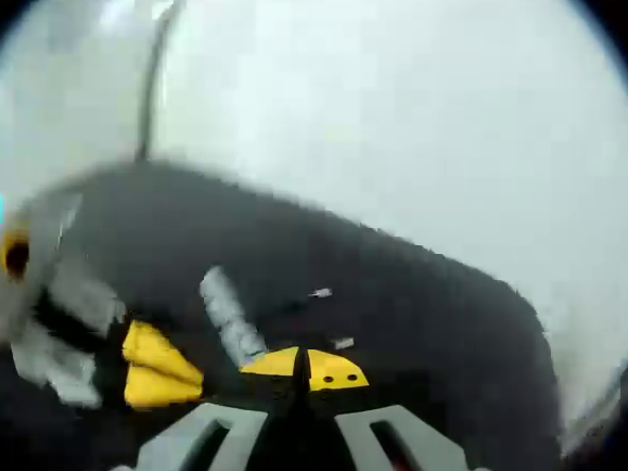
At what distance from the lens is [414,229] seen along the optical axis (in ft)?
1.078

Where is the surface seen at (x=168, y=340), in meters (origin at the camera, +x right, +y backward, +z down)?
(-0.114, -0.141, 0.082)

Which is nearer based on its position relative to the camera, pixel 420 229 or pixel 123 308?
pixel 123 308

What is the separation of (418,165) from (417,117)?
71 mm

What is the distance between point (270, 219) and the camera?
1.198 feet

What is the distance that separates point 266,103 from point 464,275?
17.80 inches

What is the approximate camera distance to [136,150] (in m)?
0.677

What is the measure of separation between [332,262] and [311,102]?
0.261 meters

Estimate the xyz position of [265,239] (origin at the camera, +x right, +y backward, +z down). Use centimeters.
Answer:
(-6.6, -30.7, 0.5)

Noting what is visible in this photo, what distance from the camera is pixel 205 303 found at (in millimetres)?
181

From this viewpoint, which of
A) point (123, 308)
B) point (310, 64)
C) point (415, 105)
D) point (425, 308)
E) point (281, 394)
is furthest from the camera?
point (310, 64)

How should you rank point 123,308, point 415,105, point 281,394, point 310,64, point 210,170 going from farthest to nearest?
point 210,170
point 310,64
point 415,105
point 123,308
point 281,394

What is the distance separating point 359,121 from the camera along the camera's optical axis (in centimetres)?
31.3

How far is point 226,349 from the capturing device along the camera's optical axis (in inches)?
5.79

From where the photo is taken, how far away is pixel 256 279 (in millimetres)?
230

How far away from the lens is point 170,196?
1.283ft

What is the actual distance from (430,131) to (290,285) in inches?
10.88

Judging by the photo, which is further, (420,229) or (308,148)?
(308,148)

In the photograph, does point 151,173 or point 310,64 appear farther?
point 151,173

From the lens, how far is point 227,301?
0.611 ft

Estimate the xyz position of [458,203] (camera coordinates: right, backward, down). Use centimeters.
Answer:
(20.9, -28.4, -4.8)

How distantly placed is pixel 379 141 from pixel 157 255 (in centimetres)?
33.7

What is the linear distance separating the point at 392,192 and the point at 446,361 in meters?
0.245
